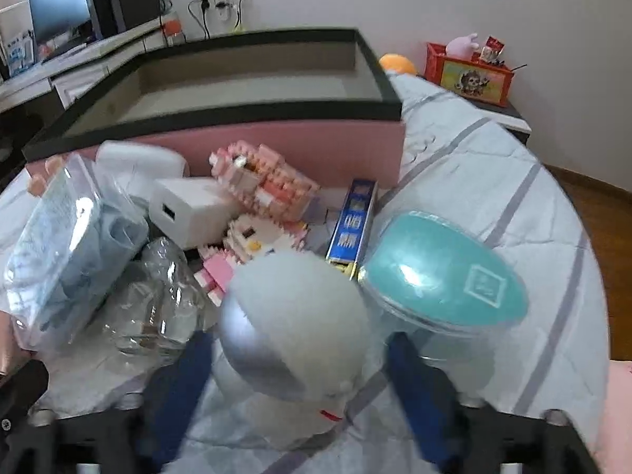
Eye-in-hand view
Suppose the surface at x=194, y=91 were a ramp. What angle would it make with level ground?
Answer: 1°
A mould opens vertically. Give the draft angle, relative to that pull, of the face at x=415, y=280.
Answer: 79°
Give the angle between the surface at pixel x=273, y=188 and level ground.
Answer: 36°
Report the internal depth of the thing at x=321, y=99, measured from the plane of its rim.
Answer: 5.3 centimeters
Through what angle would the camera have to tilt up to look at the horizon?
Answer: 47°
